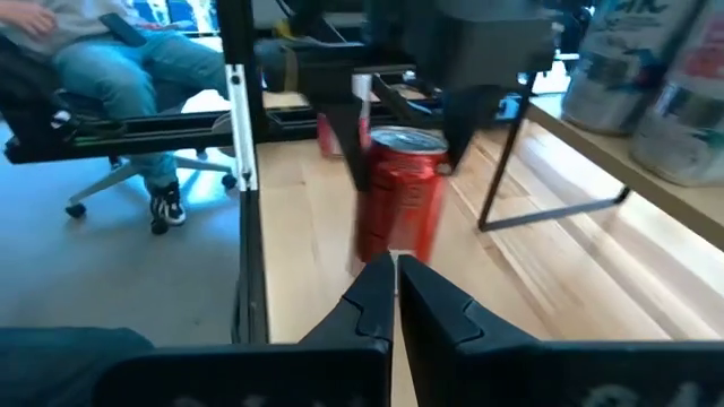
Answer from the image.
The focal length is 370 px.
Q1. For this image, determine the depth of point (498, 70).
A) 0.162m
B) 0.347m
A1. A

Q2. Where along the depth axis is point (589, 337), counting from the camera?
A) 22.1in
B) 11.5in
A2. B

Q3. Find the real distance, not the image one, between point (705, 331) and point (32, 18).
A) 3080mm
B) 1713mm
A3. B

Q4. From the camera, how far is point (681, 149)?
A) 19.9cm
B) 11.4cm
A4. A

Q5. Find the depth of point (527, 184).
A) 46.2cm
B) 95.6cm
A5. A

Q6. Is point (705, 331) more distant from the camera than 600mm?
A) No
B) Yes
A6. A

